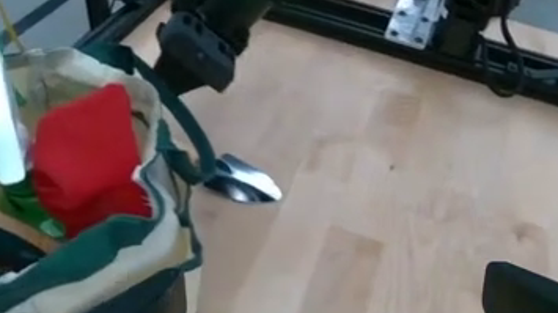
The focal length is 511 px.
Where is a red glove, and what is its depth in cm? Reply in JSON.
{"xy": [85, 143], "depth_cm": 26.9}
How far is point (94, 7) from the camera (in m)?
0.619
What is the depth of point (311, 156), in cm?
49.4
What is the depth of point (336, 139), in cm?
51.4
